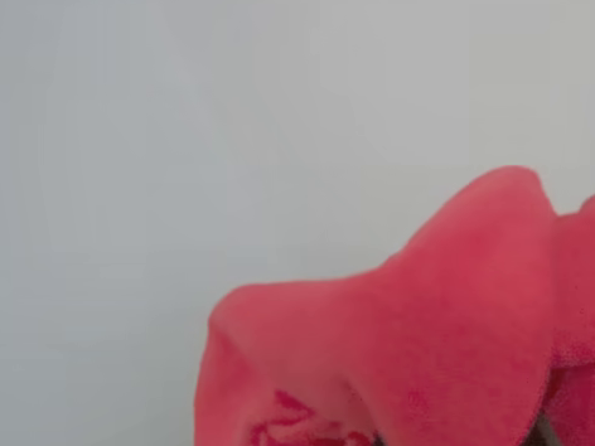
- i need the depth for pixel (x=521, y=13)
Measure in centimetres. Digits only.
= 42.1
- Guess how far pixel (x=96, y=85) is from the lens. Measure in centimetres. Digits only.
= 48.9
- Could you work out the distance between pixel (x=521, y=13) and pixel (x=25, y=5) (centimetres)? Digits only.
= 31.9
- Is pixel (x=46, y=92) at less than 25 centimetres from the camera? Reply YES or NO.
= NO
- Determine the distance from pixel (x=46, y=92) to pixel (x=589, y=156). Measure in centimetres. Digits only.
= 38.6
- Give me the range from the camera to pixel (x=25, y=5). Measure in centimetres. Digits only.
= 44.7
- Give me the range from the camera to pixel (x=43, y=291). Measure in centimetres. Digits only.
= 50.0
